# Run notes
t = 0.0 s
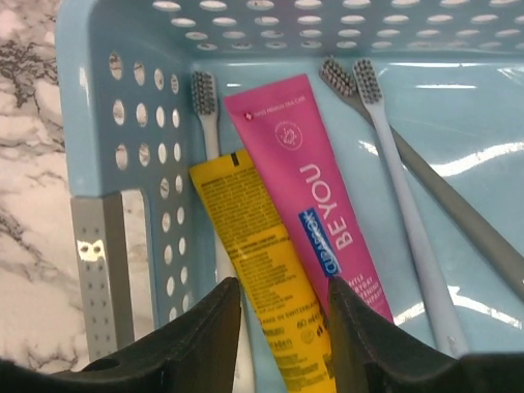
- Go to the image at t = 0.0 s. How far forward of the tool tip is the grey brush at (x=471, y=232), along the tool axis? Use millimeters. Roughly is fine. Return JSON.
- {"answer_mm": 47}
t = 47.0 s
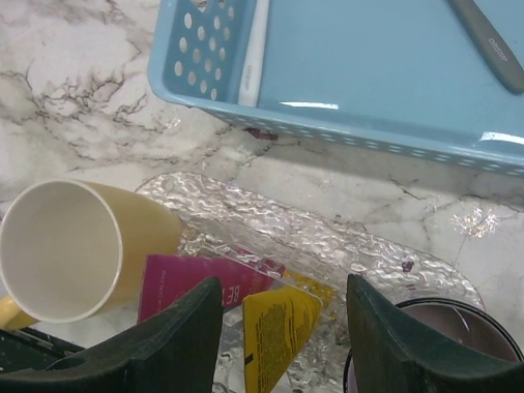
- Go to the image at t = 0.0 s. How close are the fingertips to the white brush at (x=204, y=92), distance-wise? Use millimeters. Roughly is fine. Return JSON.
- {"answer_mm": 99}
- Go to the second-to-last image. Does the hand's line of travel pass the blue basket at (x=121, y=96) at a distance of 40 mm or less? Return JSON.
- {"answer": false}
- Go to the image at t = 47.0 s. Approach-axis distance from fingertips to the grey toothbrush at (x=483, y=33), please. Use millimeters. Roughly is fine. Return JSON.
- {"answer_mm": 190}
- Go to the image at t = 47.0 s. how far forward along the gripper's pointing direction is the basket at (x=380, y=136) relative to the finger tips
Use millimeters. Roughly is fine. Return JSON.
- {"answer_mm": 91}
